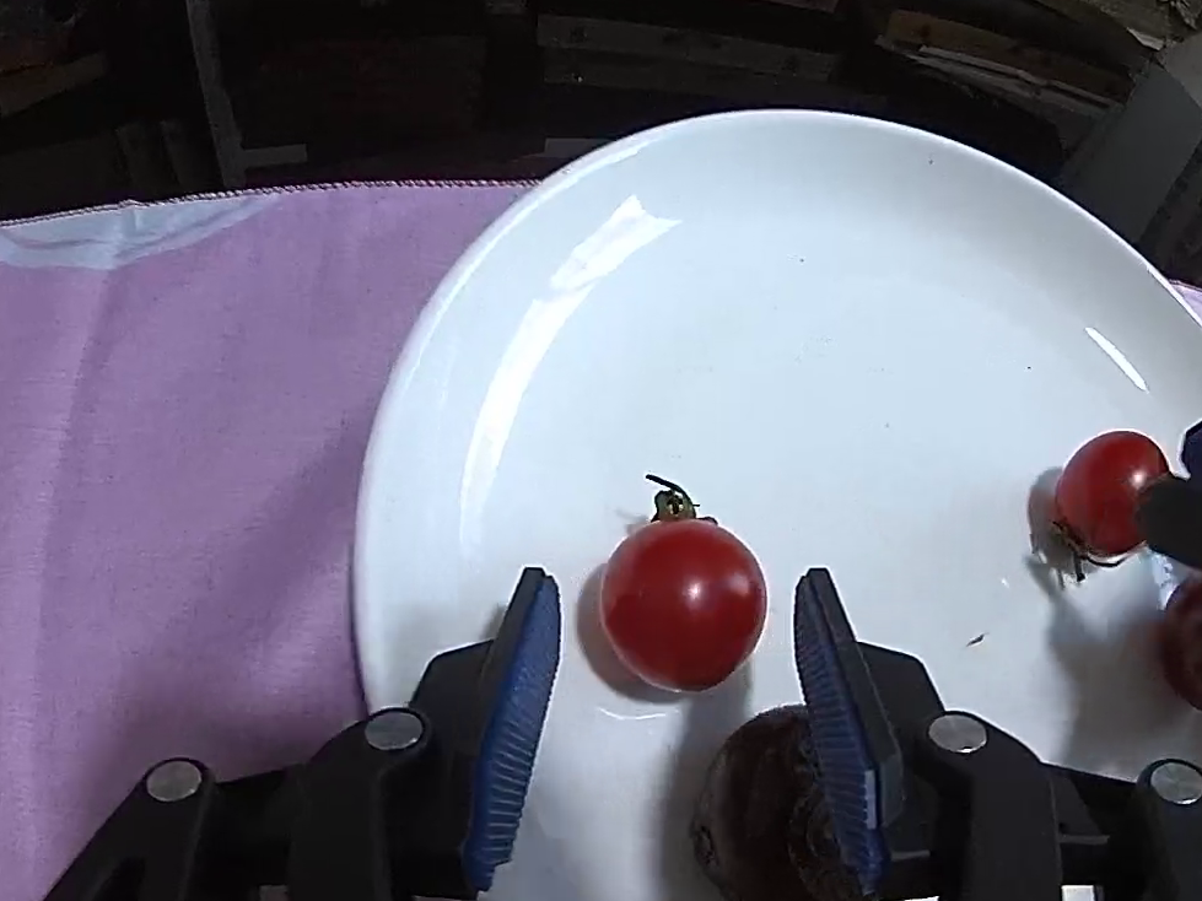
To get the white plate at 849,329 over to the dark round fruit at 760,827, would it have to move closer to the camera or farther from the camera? closer
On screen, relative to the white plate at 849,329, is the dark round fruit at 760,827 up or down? down
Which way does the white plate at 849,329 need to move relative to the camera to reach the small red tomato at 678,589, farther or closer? closer
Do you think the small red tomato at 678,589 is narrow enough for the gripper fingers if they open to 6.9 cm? yes
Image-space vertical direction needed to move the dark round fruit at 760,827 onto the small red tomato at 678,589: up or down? up
